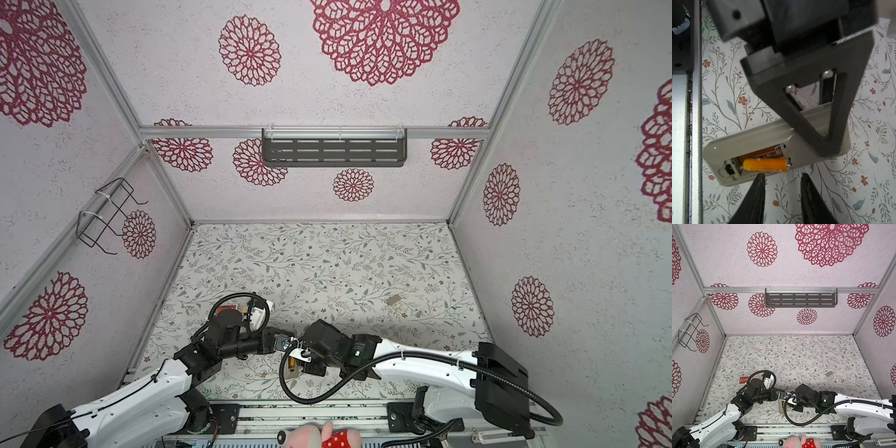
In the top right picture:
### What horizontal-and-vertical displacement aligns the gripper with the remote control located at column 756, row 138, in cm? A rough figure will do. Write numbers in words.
left two centimetres and up two centimetres

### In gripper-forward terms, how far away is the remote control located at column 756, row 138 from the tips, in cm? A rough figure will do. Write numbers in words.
two centimetres

